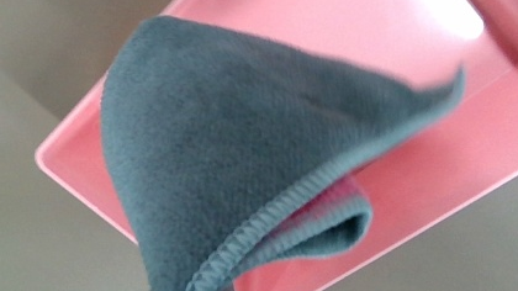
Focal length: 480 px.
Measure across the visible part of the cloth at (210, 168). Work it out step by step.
Real size ≈ 10.5 cm
Edges: (103, 91), (332, 255)
Apparent size = √((332 - 103)² + (255 - 91)²) = 282 px
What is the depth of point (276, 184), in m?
0.123
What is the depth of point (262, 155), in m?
0.130
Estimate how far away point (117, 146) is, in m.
0.159
